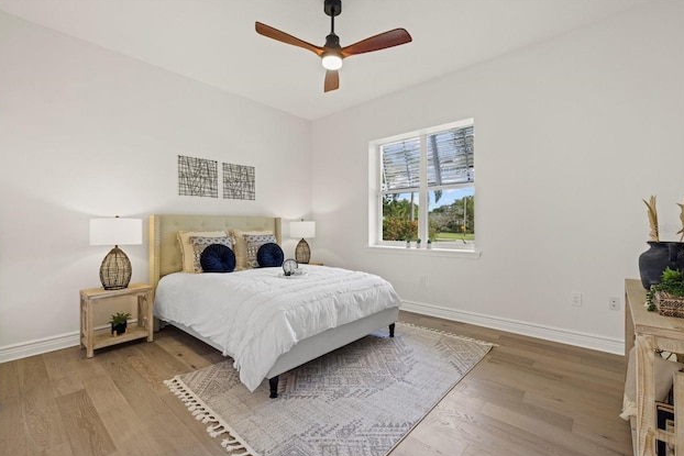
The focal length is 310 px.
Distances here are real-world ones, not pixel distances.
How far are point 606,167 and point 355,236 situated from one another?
9.42ft

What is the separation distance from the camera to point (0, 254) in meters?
2.55

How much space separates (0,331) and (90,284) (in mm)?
655

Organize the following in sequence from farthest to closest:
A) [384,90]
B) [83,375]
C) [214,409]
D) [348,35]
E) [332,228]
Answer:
[332,228] → [384,90] → [348,35] → [83,375] → [214,409]

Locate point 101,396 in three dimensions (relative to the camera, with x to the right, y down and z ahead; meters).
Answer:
(-1.54, 1.08, 2.02)

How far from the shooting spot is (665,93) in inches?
96.0

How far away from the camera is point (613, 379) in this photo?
219 cm

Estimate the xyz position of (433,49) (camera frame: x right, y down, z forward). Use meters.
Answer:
(0.91, -1.76, 3.08)

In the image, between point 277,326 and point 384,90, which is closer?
point 277,326

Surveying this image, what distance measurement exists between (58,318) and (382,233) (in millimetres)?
3620

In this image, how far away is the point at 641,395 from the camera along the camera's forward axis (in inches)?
47.0

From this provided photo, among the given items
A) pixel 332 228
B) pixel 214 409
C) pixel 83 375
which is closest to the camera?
pixel 214 409

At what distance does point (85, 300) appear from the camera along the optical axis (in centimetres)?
266

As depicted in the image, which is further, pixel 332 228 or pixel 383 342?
pixel 332 228

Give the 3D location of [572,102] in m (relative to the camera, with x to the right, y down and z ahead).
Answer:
(2.08, -1.13, 2.82)

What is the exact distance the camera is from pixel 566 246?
288cm

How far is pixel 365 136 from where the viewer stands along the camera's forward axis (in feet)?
14.5

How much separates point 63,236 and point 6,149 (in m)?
0.80

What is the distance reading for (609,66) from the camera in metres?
2.65

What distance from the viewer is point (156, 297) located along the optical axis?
3165mm

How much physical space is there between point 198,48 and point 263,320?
8.99 ft

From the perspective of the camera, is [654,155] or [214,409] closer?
[214,409]

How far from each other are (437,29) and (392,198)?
6.99 feet
